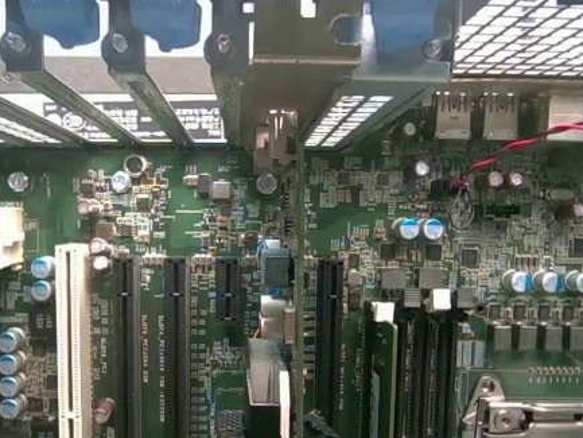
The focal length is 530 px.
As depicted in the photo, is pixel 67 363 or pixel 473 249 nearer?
pixel 67 363

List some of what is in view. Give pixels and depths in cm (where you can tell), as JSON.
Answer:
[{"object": "gpu", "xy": [267, 399]}, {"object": "motherboard", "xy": [154, 223], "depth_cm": 21.1}]

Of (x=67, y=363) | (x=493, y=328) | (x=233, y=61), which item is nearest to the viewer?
(x=233, y=61)

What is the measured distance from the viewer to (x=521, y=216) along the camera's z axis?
0.224 meters

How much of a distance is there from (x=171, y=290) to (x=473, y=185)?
0.128 meters

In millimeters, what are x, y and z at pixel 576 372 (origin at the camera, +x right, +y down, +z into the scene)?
(118, 64, 225)

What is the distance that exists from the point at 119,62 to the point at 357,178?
0.424 ft

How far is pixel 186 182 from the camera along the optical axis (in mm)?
213

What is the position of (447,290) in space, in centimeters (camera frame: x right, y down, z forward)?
(5.8, 2.7, 20.3)

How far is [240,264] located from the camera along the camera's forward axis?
0.699ft

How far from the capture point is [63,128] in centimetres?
17.5

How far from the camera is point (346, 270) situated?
8.56 inches

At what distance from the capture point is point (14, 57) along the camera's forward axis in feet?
0.336

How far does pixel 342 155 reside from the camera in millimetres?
218

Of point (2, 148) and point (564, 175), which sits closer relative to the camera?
point (2, 148)

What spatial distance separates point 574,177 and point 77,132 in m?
0.194

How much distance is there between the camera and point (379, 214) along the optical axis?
0.219 metres

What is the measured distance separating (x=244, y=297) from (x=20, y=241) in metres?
0.092
